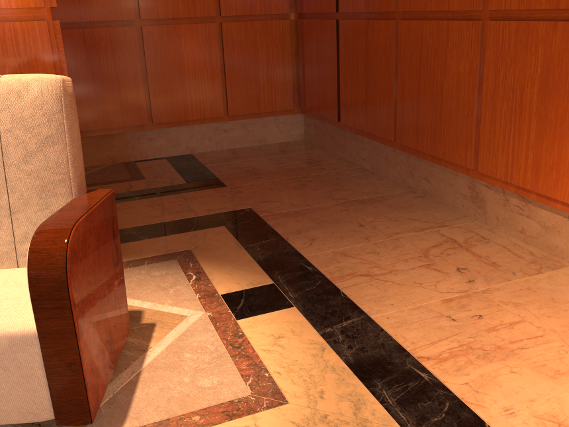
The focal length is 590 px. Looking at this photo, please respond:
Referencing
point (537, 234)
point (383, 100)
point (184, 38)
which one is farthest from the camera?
point (184, 38)

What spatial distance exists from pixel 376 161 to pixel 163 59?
6.15 feet

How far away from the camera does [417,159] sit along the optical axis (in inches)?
143

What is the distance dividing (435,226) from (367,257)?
0.55 meters

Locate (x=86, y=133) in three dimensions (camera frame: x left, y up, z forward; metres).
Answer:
(1.54, 0.62, 4.60)

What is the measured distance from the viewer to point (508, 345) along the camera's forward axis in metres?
2.02

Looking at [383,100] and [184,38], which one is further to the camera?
[184,38]

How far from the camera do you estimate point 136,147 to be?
15.7 feet

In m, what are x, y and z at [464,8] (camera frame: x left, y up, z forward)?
(-0.91, 1.03, 2.91)

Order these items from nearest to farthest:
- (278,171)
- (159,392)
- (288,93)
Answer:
(159,392) < (278,171) < (288,93)

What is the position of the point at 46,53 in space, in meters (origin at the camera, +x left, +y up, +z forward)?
(0.94, 0.63, 2.34)

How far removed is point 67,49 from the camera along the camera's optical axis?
4.35 meters

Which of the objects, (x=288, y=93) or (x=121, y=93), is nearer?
(x=121, y=93)

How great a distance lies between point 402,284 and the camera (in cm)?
250

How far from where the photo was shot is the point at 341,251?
2864mm

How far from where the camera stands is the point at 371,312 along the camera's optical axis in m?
2.28

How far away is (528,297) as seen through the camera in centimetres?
233

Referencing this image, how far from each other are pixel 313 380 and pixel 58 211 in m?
0.94

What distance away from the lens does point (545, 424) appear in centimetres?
164

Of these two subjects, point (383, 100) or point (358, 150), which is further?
point (358, 150)

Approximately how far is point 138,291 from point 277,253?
0.69 metres

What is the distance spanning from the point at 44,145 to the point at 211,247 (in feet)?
4.08

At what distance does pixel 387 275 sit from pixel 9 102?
64.1 inches
